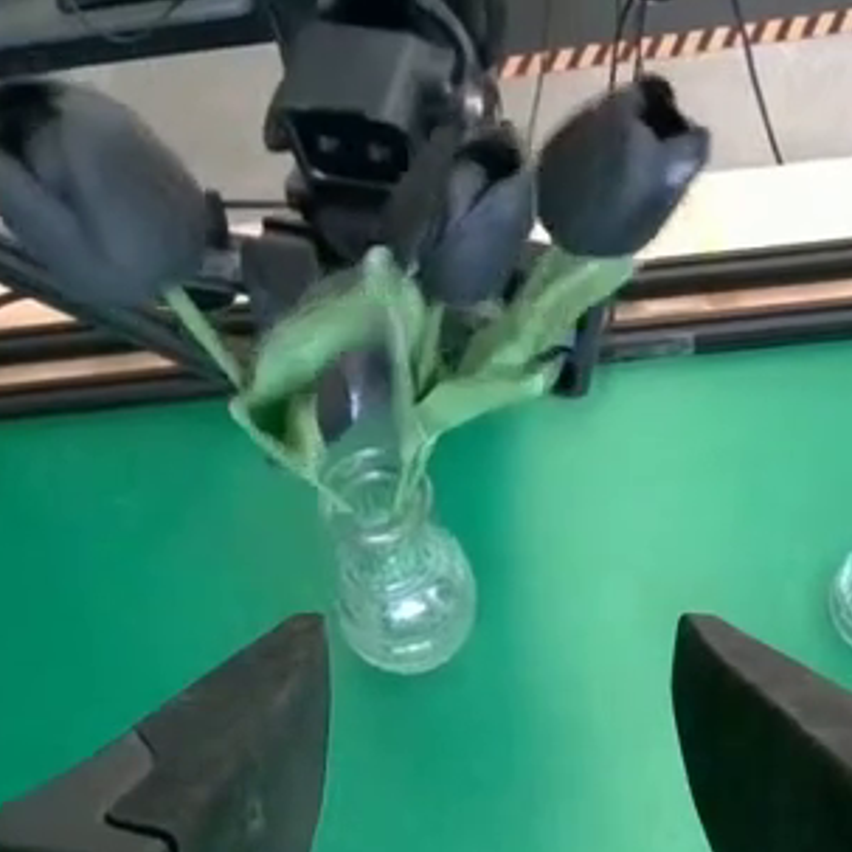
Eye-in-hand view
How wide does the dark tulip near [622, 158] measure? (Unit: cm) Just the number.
4.6

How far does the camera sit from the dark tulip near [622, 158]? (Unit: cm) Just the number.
22.6

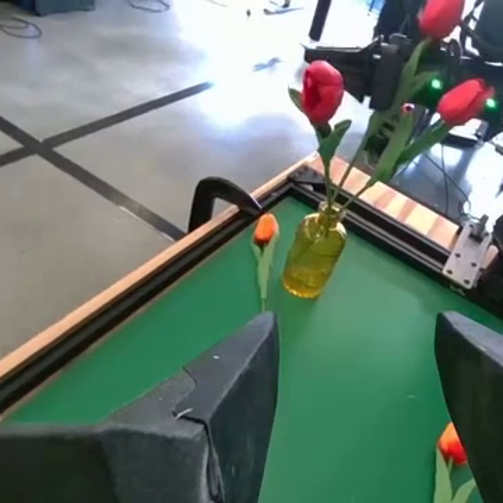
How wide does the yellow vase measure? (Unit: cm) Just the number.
5.8

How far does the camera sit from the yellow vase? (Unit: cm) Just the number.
55.2

